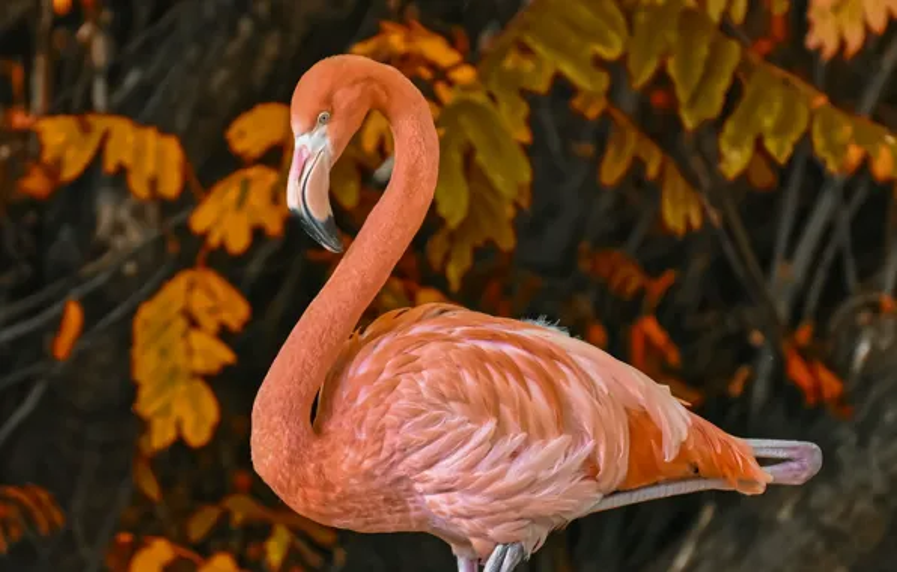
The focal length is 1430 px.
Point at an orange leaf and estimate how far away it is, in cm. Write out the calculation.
Position in the image: (182, 355)
Opposite edges: (163, 447), (202, 268)
Size in the image = sqrt((202 - 163)**2 + (447 - 268)**2) = 183 px
Real size ~ 20.0 cm
Distance = focal length * real size / size in the image = 1430 * 20.0 / 183 = 156.3 cm
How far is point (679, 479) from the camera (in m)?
1.290
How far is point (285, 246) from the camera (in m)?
1.594
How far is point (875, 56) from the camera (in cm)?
161.8
